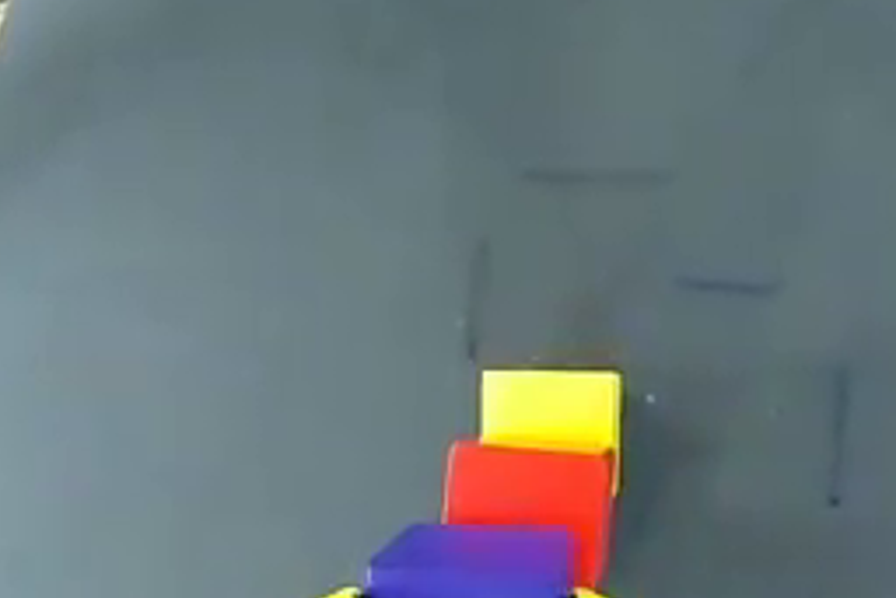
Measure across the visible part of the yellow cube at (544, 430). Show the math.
True size ≈ 3.0 cm
Edge pixels: (481, 430), (617, 430)
Apparent size = 617 − 481 = 136 px
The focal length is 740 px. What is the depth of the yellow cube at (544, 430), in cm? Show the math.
Depth = focal length × true size / apparent size = 740 × 3.0 / 136 = 16.3 cm
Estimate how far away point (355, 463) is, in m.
0.268
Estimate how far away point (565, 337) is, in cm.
25.5
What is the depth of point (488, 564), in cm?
10.6
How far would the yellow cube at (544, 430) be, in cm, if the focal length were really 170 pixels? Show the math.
Depth = focal length × true size / apparent size = 170 × 3.0 / 136 = 3.8 cm
